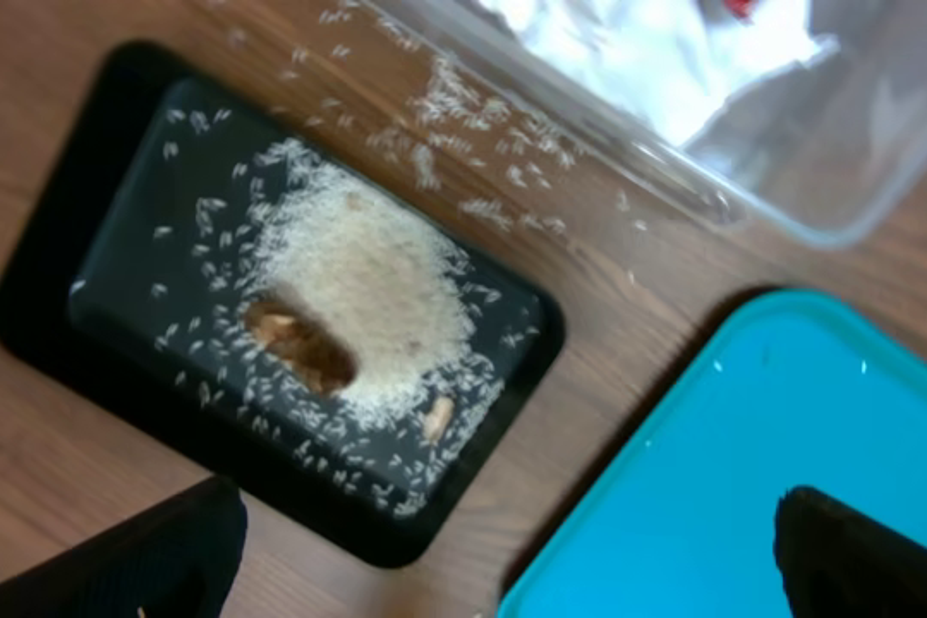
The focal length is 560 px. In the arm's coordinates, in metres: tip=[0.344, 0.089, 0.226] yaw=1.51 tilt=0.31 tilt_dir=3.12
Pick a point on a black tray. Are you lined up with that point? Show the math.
Black tray: at (83, 333)
Spot straight below the gripper: (519, 312)
Error right in the picture: about -0.255 m
Error up in the picture: about -0.014 m
Picture right, in the arm's axes = (cos(yaw), sin(yaw)) = (cos(1.51), sin(1.51)) = (0.061, 0.998)
Picture up, in the arm's axes = (-sin(yaw), cos(yaw)) = (-0.998, 0.061)
Move = error right * picture right + error up * picture up = -0.255 * (0.061, 0.998) + (-0.014) * (-0.998, 0.061) = (-0.002, -0.255) m
New position = tip + move = (0.344, 0.089) + (-0.002, -0.255) = (0.342, -0.166) m
Length of the move = sqrt((-0.002)^2 + (-0.255)^2) = 0.255 m
Lined up (within 0.02 m)? 0.255 >= 0.02, so no
